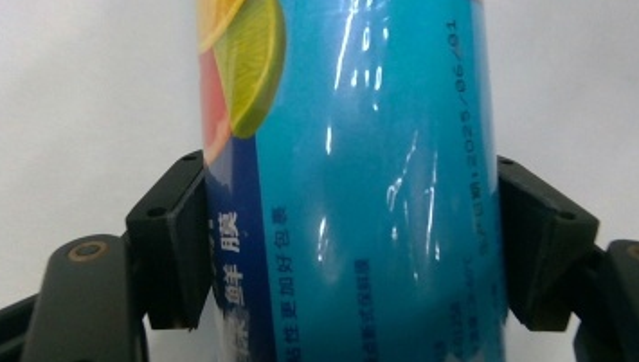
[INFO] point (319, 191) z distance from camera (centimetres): 6.5
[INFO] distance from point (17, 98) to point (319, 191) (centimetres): 10.3
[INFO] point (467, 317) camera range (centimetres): 6.8
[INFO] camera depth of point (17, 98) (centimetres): 11.3
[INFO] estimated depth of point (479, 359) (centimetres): 6.9
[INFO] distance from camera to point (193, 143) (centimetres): 11.5
